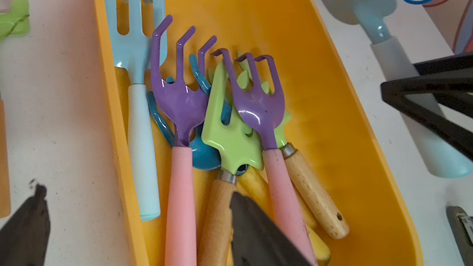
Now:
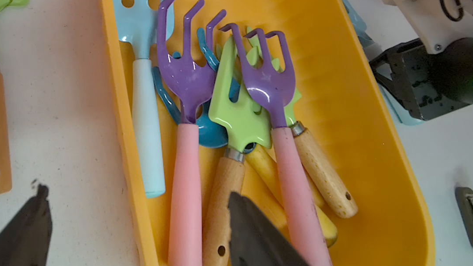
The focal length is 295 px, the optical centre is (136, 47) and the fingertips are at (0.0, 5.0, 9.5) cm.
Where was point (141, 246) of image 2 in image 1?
out of view
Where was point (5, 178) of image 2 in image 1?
[4, 203]
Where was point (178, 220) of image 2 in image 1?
[173, 243]
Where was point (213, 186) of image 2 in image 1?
[207, 208]
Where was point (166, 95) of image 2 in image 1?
[161, 118]
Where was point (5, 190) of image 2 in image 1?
[4, 215]
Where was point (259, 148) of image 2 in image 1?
[251, 169]
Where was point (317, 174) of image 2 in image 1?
[309, 194]
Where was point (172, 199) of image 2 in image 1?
[167, 222]
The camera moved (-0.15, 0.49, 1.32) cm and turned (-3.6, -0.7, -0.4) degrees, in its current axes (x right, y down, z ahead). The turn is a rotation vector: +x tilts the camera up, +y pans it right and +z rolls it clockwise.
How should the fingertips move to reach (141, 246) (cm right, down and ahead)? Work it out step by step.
Match in image 1: out of view, so can't triangulate
Estimated depth ≈ 17.1 cm
Right of the camera ≈ 0.3 cm
Down from the camera ≈ 10.9 cm
Offset = (right, down, depth) - fingertips = (0.3, 10.9, 17.1) - (0.0, 5.0, 9.5) = (0.3, 5.9, 7.6) cm
Between the fingers? no
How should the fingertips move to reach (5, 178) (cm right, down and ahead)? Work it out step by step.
Match in image 1: (4, 203)
Lens distortion: small
With the camera's turn undone = (4, 203) rotated by (3.6, 0.7, 0.4) degrees = (11, 178)
Parallax in x = 11 - 5 = 6 px, too small to triangulate
Estimated depth ≈ 19.6 cm
Right of the camera ≈ -8.7 cm
Down from the camera ≈ 8.2 cm
Offset = (right, down, depth) - fingertips = (-8.7, 8.2, 19.6) - (0.0, 5.0, 9.5) = (-8.7, 3.2, 10.1) cm
Between the fingers? no
